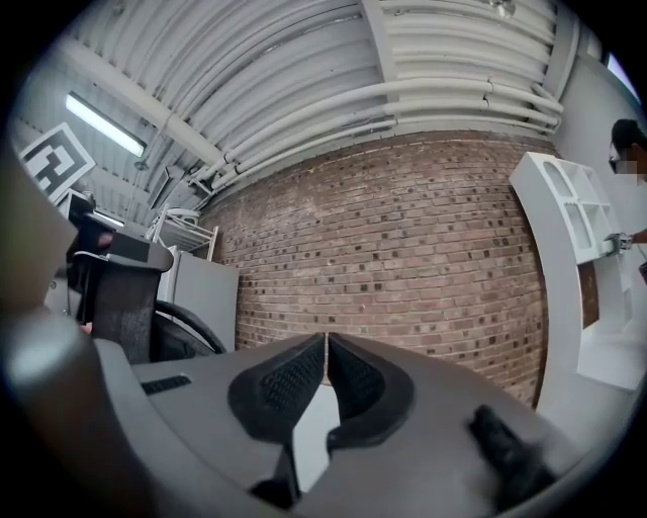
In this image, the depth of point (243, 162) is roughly 126 centimeters.
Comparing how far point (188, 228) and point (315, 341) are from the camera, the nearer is point (315, 341).
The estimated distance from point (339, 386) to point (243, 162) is 179 centimeters.
